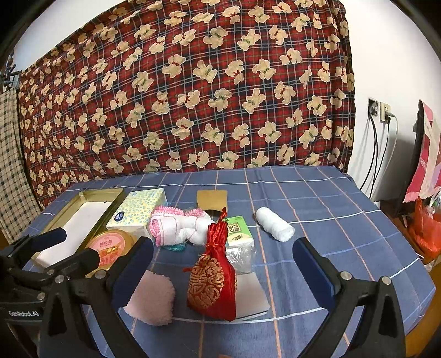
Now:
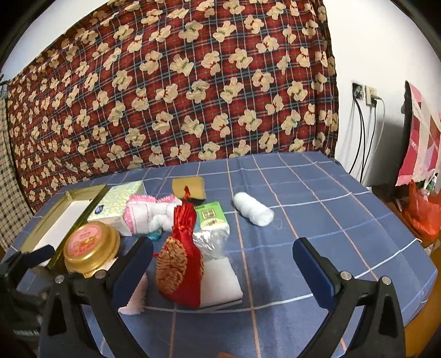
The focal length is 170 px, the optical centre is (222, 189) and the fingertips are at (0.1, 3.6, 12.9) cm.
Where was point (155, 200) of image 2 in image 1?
[182, 213]
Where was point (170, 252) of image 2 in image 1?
[207, 269]
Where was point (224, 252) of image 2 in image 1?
[251, 267]
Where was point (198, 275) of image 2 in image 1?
[233, 291]
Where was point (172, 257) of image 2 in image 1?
[209, 275]
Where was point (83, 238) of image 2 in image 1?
[104, 246]
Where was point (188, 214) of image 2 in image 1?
[222, 233]
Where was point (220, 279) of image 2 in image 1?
[248, 293]
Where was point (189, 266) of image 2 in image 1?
[225, 283]
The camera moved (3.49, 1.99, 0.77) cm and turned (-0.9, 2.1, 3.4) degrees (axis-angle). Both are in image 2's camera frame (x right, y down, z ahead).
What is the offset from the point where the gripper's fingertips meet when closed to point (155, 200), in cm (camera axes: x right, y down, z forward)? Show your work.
Match in image 1: (182, 213)
Lens distortion: too large to triangulate
Estimated depth ≈ 24.4 cm
Right of the camera ≈ -10.3 cm
Down from the camera ≈ 1.7 cm
From the fingertips = (right, down, depth) - fingertips = (-10.3, 1.7, 24.4) - (0.1, 3.6, 12.9) = (-10.4, -1.9, 11.5) cm
Is that point where the fingertips would close? no
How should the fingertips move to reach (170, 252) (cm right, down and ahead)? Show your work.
Match in image 1: (207, 269)
Lens distortion: too large to triangulate
Estimated depth ≈ 15.9 cm
Right of the camera ≈ -5.3 cm
Down from the camera ≈ 6.4 cm
From the fingertips = (right, down, depth) - fingertips = (-5.3, 6.4, 15.9) - (0.1, 3.6, 12.9) = (-5.4, 2.8, 3.0) cm
Is that point where the fingertips would close? no
